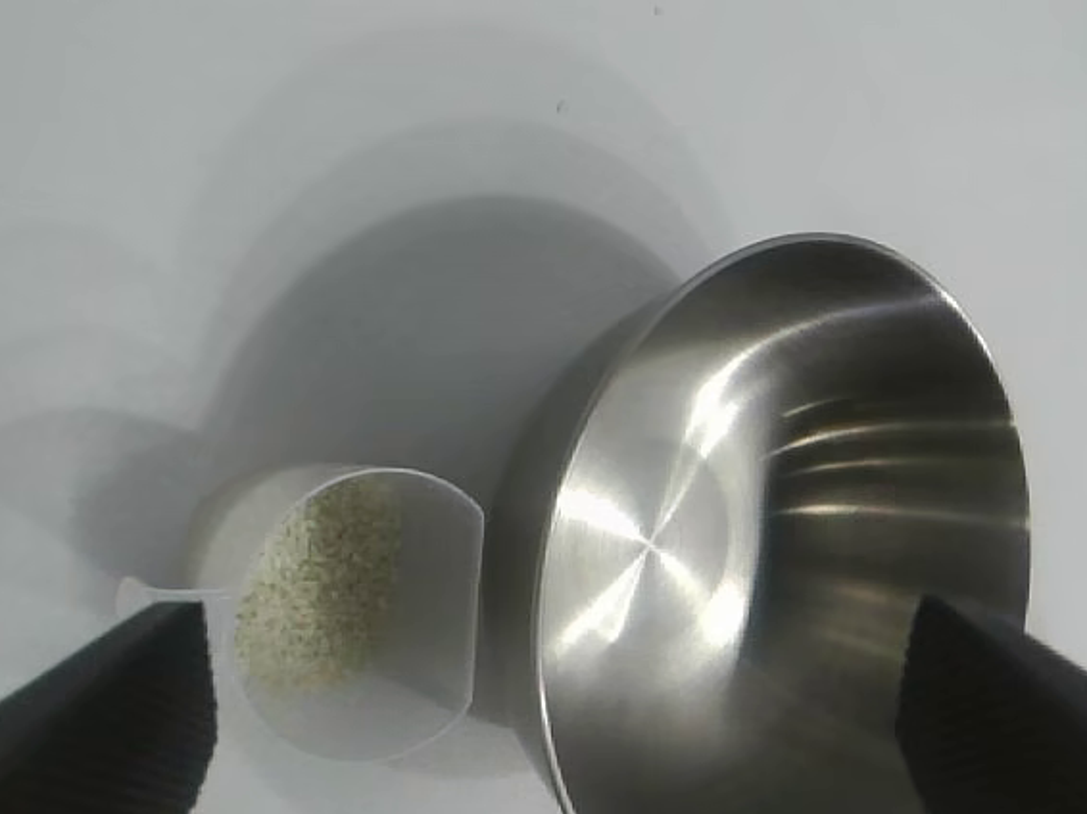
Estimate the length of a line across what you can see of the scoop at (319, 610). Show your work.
Actual size ≈ 10.2 cm
Opposite edges: (118, 597), (474, 621)
Apparent size = √((474 - 118)² + (621 - 597)²) = 357 px
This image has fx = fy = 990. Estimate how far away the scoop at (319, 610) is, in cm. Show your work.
Depth = focal length × actual size / apparent size = 990 × 10.2 / 357 = 28.3 cm
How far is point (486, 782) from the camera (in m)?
0.366
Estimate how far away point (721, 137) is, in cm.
41.5
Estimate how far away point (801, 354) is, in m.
0.357
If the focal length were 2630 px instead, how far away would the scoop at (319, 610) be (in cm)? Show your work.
Depth = focal length × actual size / apparent size = 2630 × 10.2 / 357 = 75.1 cm
